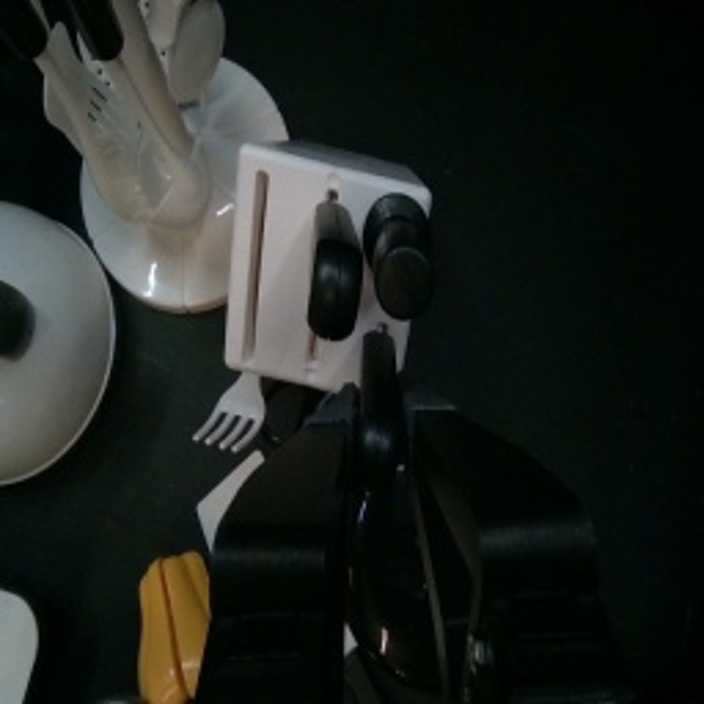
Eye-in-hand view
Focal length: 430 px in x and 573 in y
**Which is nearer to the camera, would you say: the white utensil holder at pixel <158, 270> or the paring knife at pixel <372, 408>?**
Looks like the paring knife.

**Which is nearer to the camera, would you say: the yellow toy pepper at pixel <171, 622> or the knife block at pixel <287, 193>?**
Looks like the knife block.

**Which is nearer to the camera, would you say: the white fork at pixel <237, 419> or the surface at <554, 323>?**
Looks like the white fork at pixel <237, 419>.

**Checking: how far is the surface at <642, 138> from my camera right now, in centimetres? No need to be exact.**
29 centimetres from the camera.

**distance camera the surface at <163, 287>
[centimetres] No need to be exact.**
Around 26 centimetres.

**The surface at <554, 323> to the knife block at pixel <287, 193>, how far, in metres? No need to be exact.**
Roughly 0.20 metres in a straight line.

